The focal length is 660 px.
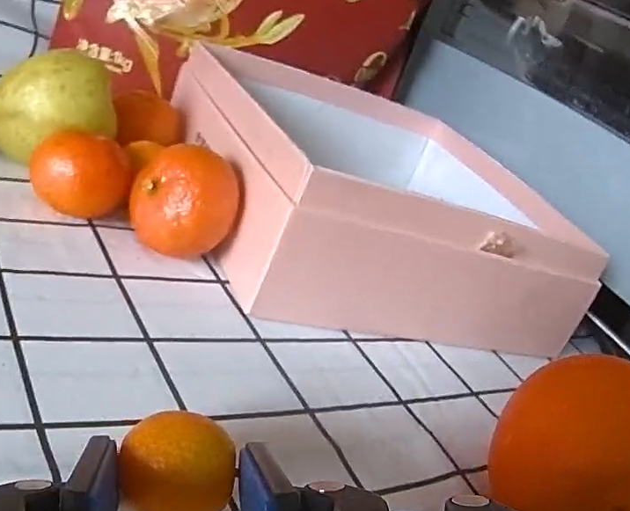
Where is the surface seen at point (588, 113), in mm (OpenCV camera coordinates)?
(207, -106, 455)

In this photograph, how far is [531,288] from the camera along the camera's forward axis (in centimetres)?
31.7

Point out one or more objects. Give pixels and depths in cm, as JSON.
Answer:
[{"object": "small mandarin", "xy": [178, 465], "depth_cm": 13.2}, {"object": "pear", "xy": [51, 106], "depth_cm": 27.5}]

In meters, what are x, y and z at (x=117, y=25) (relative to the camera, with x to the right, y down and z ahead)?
(-0.121, -0.150, 0.394)

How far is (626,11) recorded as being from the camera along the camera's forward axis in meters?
0.406

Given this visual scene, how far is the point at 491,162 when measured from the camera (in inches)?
16.95

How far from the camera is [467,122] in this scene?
0.484 m

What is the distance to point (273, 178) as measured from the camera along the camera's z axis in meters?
0.261

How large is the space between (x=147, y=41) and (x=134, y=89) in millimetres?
33

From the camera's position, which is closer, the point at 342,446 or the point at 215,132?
the point at 342,446

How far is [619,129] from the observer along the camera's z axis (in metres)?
0.432

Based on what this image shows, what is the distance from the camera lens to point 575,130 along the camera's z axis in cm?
40.8

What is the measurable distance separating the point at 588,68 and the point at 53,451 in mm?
448

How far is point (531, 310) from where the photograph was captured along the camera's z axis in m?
0.326

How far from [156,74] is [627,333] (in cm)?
33.2

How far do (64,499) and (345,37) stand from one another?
393 mm

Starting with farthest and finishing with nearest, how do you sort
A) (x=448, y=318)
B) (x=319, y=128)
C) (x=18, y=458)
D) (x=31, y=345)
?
1. (x=319, y=128)
2. (x=448, y=318)
3. (x=31, y=345)
4. (x=18, y=458)

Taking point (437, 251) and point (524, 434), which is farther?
point (437, 251)
